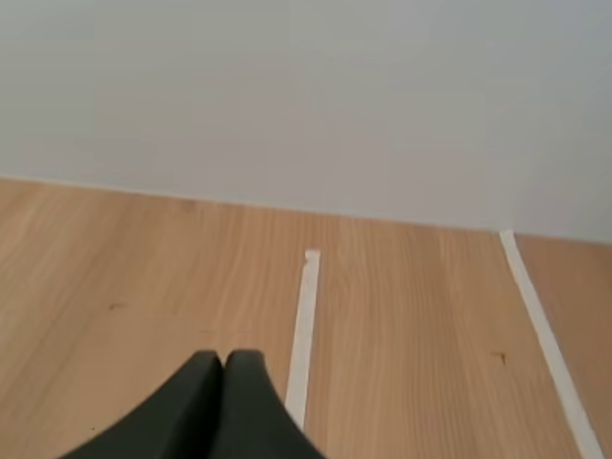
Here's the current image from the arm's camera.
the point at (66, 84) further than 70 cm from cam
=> No
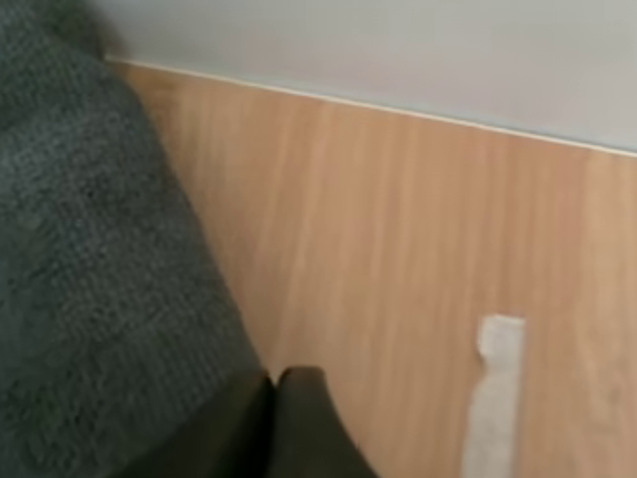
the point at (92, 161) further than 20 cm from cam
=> No
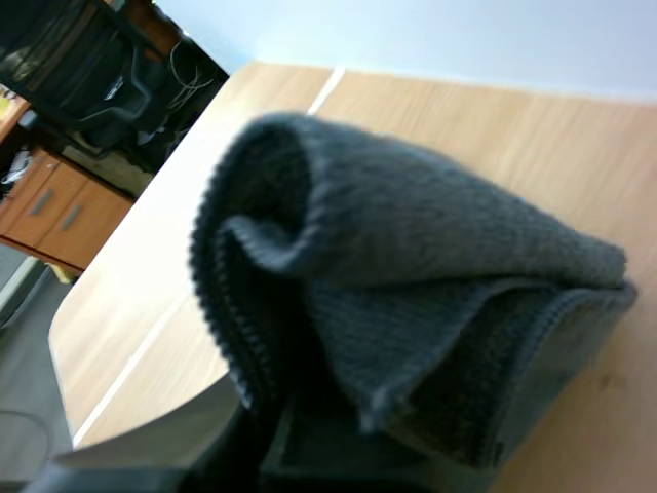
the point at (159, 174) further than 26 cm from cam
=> Yes
